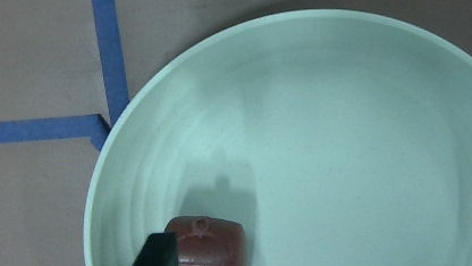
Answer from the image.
What left/right and up/down correction puts the plate at pixel (372, 158) dead ahead of the jaws (cm)? Leave out the unit. Count right and down as positive.
[+2.3, -0.2]

Forward distance along the approach axis, fingertips to the plate at pixel (372, 158) (cm)? Leave out the unit.
7.8

